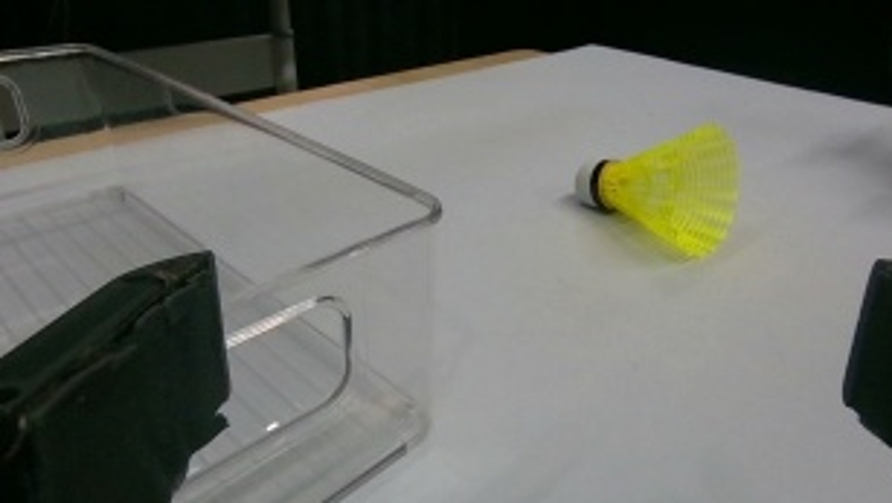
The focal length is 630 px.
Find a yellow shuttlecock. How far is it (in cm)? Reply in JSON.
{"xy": [669, 187], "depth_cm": 30.9}
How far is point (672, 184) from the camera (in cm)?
30.9
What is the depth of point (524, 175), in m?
0.39
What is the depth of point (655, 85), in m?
0.59
